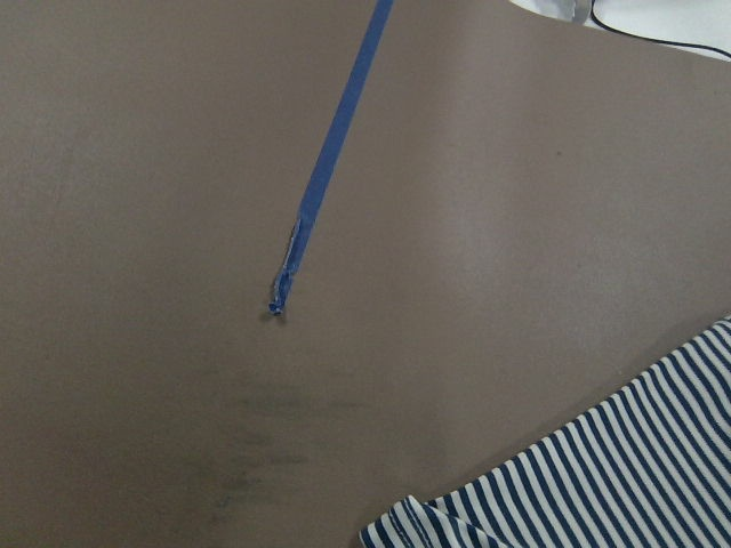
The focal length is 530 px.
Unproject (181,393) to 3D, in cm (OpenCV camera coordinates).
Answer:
(-7.6, 4.8, 21.8)

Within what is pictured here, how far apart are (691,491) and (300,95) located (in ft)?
0.880

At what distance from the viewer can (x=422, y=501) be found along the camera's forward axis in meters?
0.207

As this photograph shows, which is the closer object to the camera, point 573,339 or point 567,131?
point 573,339

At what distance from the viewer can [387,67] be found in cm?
31.5

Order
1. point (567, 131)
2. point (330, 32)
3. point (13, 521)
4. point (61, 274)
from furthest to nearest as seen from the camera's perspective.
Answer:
point (330, 32) > point (567, 131) > point (61, 274) > point (13, 521)

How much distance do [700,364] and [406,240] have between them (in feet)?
0.471

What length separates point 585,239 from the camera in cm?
27.1

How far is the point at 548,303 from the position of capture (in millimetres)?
253

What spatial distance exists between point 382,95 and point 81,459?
0.768ft

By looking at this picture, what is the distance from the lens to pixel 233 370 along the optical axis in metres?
0.225

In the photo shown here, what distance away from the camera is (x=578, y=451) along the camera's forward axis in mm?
220

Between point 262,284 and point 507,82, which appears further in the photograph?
point 507,82

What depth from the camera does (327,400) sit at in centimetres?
22.2

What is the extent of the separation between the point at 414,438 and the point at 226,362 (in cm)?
8.5

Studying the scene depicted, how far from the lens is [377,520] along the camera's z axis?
0.201 m

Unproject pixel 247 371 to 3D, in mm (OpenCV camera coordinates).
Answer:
(-50, 40, 225)

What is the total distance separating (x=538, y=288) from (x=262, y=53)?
0.680ft

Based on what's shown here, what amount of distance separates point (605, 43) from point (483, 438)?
0.272 meters

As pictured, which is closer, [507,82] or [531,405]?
[531,405]

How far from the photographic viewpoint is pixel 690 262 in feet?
0.887

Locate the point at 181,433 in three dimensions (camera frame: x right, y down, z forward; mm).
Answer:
(-73, 62, 211)

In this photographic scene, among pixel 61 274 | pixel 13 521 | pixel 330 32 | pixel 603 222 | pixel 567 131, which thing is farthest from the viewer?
pixel 330 32
